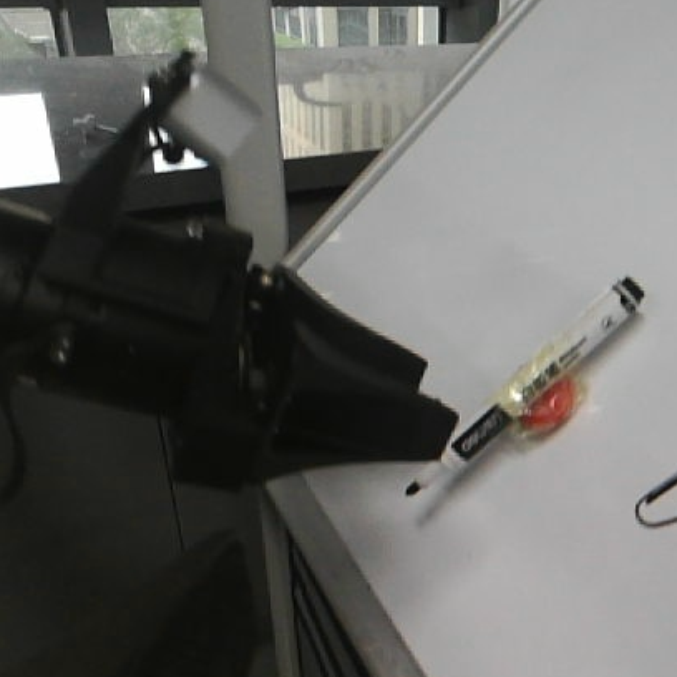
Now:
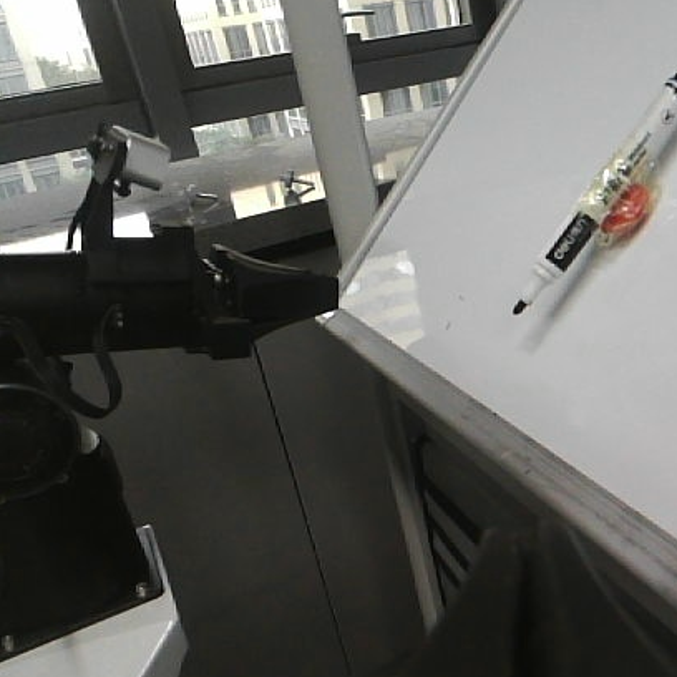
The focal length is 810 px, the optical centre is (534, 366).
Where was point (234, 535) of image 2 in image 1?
[85, 494]
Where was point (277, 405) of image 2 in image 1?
hidden
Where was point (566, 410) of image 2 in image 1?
[443, 626]
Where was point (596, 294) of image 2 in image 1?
[499, 489]
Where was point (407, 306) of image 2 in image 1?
hidden
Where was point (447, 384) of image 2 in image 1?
[323, 524]
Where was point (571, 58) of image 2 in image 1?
[525, 166]
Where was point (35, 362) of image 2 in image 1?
moved
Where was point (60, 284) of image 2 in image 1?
moved
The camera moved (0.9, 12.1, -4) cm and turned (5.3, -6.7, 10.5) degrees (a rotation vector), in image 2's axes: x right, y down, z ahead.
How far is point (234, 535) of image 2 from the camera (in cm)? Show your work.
Match in image 1: (85, 494)
Lens distortion: small
Without the rotation = (85, 494) rotated by (-5.3, 6.7, -10.5) degrees = (229, 632)
Disparity in y = 632 - 535 = 97 px
Pixels from centre = 632 - 366 = 266 px
Depth = (focal length * move down - pixels from centre * move ahead) / disparity = (810 * 12.1 - 266 * (-4)) / 97 = (9801 - (-1064)) / 97 = 10865 / 97 = 112.0 cm
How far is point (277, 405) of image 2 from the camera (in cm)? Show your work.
Match in image 1: hidden, so can't triangulate
Depth: about 109.9 cm
